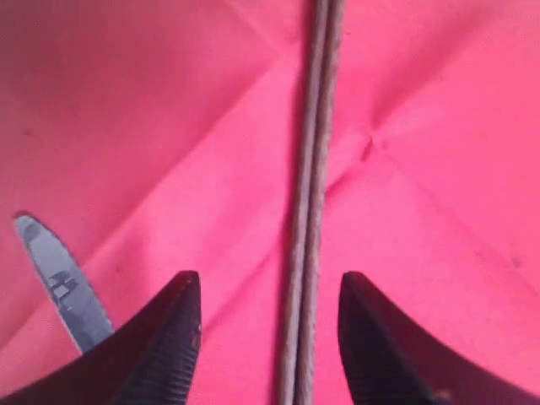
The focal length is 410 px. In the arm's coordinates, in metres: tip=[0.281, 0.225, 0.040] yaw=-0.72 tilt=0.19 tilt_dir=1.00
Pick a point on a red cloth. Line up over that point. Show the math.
Red cloth: at (150, 114)
Where the gripper would land: (268, 240)
Error right in the picture: about -0.048 m
Error up in the picture: about 0.051 m
Picture right, in the arm's axes = (cos(yaw), sin(yaw)) = (cos(-0.72), sin(-0.72)) = (0.752, -0.659)
Picture up, in the arm's axes = (-sin(yaw), cos(yaw)) = (0.659, 0.752)
Move = error right * picture right + error up * picture up = -0.048 * (0.752, -0.659) + 0.051 * (0.659, 0.752) = (-0.002, 0.070) m
Target = tip + move = (0.281, 0.225) + (-0.002, 0.070) = (0.279, 0.295) m
Distance to move = sqrt((-0.002)^2 + 0.070^2) = 0.070 m
Lined up before the move (within 0.02 m)? 0.070 >= 0.02, so no
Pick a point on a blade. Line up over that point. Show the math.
Blade: at (87, 322)
Where the gripper would land: (268, 240)
Error right in the picture: about -0.075 m
Error up in the picture: about -0.035 m
Picture right, in the arm's axes = (cos(yaw), sin(yaw)) = (cos(-0.72), sin(-0.72)) = (0.752, -0.659)
Picture up, in the arm's axes = (-sin(yaw), cos(yaw)) = (0.659, 0.752)
Move = error right * picture right + error up * picture up = -0.075 * (0.752, -0.659) + (-0.035) * (0.659, 0.752) = (-0.079, 0.023) m
Target = tip + move = (0.281, 0.225) + (-0.079, 0.023) = (0.202, 0.248) m
Distance to move = sqrt((-0.079)^2 + 0.023^2) = 0.082 m
Lined up before the move (within 0.02 m)? 0.082 >= 0.02, so no
